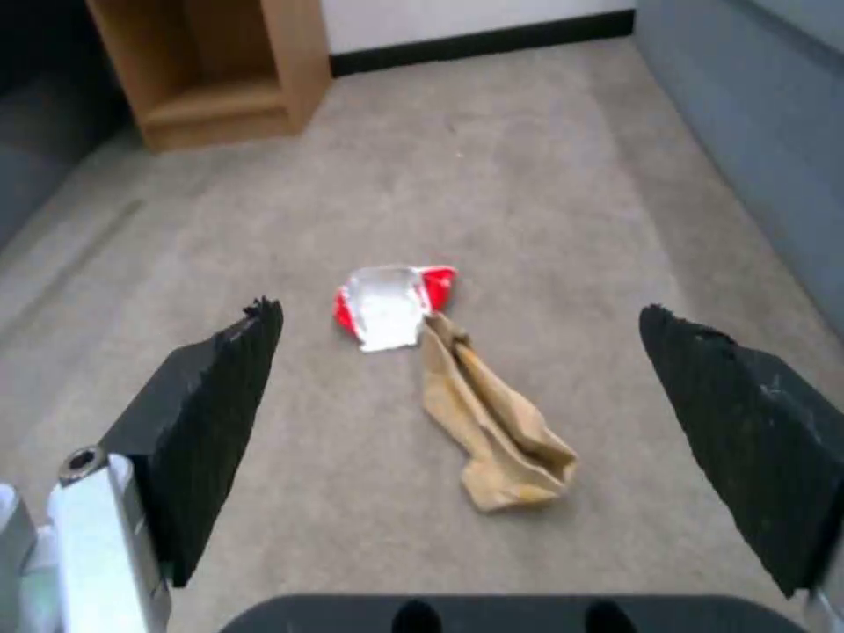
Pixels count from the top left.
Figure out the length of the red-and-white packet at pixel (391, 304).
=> 14.0 centimetres
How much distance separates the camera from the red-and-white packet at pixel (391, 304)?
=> 52.2 centimetres
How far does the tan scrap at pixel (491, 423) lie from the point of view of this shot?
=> 38.7 centimetres
